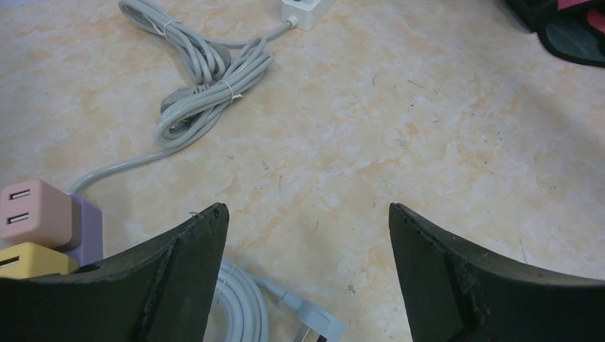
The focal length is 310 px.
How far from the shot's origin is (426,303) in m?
0.104

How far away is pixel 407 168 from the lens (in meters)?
0.330

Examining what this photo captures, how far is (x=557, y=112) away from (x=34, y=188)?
54.8cm

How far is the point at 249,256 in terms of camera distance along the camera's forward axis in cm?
27.1

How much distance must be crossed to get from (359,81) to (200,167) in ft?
0.724

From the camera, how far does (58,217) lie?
21.6 cm

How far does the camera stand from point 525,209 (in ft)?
1.036

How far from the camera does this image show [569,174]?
1.127 ft

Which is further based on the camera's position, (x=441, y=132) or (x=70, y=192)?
(x=441, y=132)

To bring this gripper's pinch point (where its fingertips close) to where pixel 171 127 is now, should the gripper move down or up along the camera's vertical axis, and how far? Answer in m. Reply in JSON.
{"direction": "up", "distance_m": 0.062}

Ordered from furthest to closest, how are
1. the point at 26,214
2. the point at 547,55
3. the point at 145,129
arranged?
1. the point at 547,55
2. the point at 145,129
3. the point at 26,214

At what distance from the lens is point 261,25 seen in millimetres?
437

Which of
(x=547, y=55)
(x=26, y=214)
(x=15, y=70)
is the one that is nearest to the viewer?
(x=26, y=214)

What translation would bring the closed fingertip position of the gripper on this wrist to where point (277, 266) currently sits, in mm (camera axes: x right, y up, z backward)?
(-26, -64, -118)

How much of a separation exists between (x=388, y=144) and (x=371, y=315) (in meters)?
0.180

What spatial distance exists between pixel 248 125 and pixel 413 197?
0.632 feet

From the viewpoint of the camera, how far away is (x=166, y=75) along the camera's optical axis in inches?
14.69

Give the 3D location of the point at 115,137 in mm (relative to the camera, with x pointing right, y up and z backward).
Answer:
(-203, 35, -323)

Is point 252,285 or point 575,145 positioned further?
point 575,145

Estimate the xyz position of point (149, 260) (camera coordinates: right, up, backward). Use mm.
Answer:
(-41, -23, -79)

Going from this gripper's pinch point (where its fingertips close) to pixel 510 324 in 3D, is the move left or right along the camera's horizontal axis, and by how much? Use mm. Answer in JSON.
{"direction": "right", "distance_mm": 41}

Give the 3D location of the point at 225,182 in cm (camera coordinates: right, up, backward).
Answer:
(-8.1, -1.2, -30.5)

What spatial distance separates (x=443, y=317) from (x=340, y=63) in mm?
367

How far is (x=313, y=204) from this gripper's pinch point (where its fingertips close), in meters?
0.152

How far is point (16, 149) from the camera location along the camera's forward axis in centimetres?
30.7

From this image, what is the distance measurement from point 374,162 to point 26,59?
0.434m
